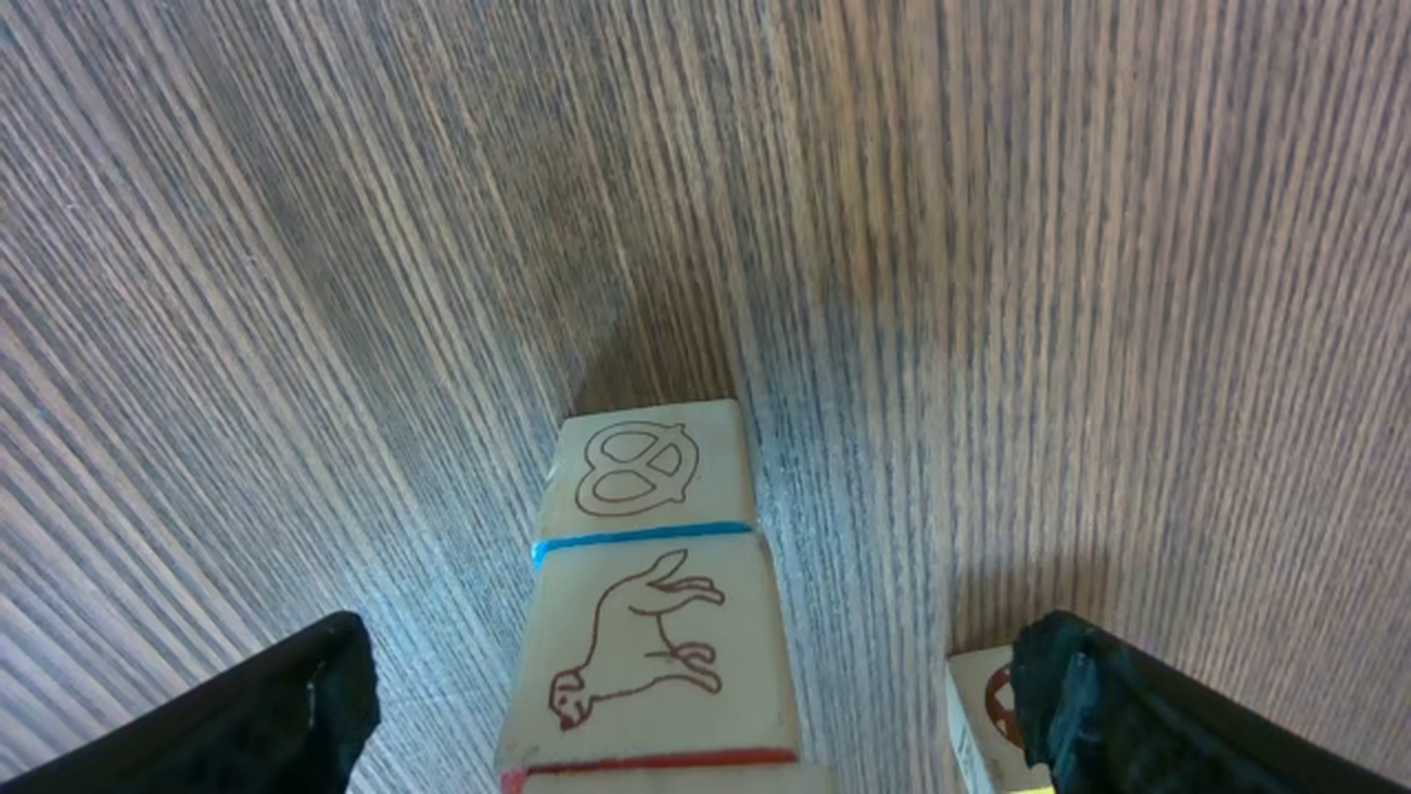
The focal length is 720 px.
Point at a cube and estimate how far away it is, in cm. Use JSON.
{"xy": [649, 475], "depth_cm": 10.1}
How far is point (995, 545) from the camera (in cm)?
13.6
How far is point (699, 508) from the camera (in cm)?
9.4
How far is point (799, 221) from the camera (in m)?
0.10
